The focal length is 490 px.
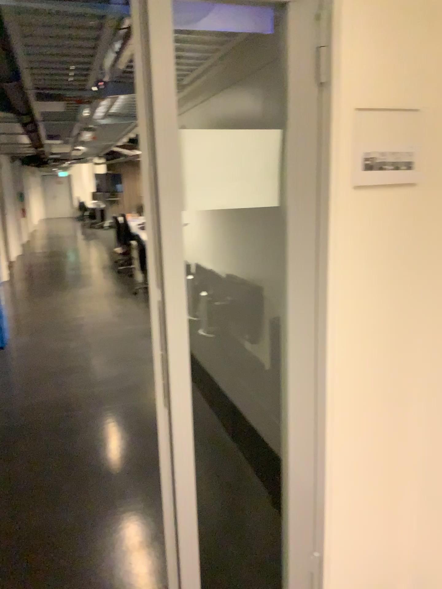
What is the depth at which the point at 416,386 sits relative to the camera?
1556mm

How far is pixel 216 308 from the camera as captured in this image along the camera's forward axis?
2986 mm

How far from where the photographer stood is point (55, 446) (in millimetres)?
2922

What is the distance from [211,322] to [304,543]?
1.55 m

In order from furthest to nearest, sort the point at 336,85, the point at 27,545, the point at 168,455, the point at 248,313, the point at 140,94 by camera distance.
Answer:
1. the point at 248,313
2. the point at 27,545
3. the point at 168,455
4. the point at 336,85
5. the point at 140,94

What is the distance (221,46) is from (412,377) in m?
1.80

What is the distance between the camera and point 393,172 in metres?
1.41

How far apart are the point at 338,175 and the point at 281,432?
0.80 metres

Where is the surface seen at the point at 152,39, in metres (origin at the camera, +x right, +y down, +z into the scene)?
(-0.17, -0.62, 1.23)

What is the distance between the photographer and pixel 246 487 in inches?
97.0

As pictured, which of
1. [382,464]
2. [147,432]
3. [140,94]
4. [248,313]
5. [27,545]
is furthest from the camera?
[147,432]

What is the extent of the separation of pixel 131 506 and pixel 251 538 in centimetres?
60

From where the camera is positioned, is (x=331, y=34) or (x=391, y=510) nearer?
(x=331, y=34)

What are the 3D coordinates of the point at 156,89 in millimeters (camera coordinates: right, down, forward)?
(-162, -506, 1256)

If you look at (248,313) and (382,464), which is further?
(248,313)

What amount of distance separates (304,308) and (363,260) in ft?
0.76

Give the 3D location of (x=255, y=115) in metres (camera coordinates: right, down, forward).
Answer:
(0.21, -1.01, 2.88)

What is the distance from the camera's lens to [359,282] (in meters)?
1.51

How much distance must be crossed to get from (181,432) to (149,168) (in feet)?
2.45

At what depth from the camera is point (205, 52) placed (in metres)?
2.54

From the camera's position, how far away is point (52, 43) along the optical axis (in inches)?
82.8

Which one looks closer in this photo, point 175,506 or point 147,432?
point 175,506

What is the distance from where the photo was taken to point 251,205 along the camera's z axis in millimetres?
1399
